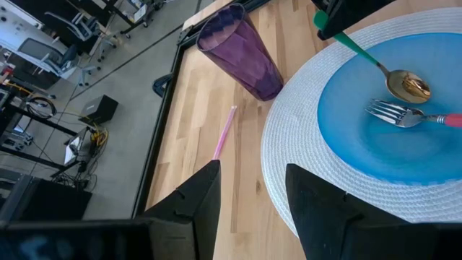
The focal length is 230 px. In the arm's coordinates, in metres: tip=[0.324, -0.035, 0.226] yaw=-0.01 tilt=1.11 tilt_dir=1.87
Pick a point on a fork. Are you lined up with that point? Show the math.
Fork: pixel (393, 113)
Going straight down, the gripper lands at: (347, 256)
Offset right in the image ≈ 0.103 m
Offset up in the image ≈ 0.145 m
Image right, in the arm's axes = (cos(yaw), sin(yaw)) = (cos(-0.01), sin(-0.01)) = (1.000, -0.010)
Image up, in the arm's axes = (-sin(yaw), cos(yaw)) = (0.010, 1.000)
Move = offset right × image right + offset up × image up = 0.103 × (1.000, -0.010) + 0.145 × (0.010, 1.000) = (0.104, 0.144) m
Target = tip + move = (0.324, -0.035) + (0.104, 0.144) = (0.428, 0.109) m
Length of the move = √(0.104² + 0.144²) = 0.178 m
Lined up (within 0.02 m)? 0.178 ≥ 0.02, so no
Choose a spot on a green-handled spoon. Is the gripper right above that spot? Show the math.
Green-handled spoon: pixel (408, 87)
Going straight down, the gripper lands at: (347, 256)
Offset right in the image ≈ 0.124 m
Offset up in the image ≈ 0.159 m
Image right, in the arm's axes = (cos(yaw), sin(yaw)) = (cos(-0.01), sin(-0.01)) = (1.000, -0.010)
Image up, in the arm's axes = (-sin(yaw), cos(yaw)) = (0.010, 1.000)
Move = offset right × image right + offset up × image up = 0.124 × (1.000, -0.010) + 0.159 × (0.010, 1.000) = (0.126, 0.158) m
Target = tip + move = (0.324, -0.035) + (0.126, 0.158) = (0.450, 0.123) m
Length of the move = √(0.126² + 0.158²) = 0.202 m
Lined up (within 0.02 m)? 0.202 ≥ 0.02, so no
